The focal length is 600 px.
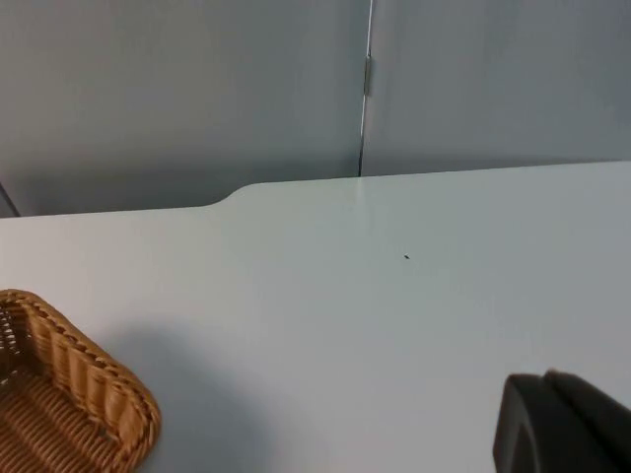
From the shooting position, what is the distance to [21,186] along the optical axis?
733 mm

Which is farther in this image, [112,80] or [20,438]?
[112,80]

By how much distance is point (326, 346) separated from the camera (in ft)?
1.807

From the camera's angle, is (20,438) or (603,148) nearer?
(20,438)

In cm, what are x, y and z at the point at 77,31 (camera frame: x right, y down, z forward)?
(-23.0, -21.6, 58.8)

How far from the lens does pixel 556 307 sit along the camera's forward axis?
57.3 cm

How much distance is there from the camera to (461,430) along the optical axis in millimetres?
499

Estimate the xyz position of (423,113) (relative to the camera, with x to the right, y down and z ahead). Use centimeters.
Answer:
(12.5, -16.1, 69.3)

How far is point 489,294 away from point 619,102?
1.002 ft

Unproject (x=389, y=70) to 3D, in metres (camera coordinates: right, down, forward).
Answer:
(0.081, -0.197, 0.647)

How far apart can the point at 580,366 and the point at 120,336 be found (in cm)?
41.6

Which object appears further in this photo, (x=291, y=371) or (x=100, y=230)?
(x=100, y=230)

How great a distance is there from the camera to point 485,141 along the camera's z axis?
2.398ft

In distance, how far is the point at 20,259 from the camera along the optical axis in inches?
24.56

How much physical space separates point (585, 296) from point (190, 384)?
0.379 metres

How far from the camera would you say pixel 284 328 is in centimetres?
56.4

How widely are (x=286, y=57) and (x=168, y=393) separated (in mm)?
355

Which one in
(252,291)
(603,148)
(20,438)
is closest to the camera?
(20,438)

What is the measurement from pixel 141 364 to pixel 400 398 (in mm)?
232

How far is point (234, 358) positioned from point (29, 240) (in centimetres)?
27.1

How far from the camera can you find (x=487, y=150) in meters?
0.742

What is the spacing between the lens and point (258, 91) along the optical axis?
2.150ft

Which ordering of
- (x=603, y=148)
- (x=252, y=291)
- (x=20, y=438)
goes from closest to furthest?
(x=20, y=438) < (x=252, y=291) < (x=603, y=148)
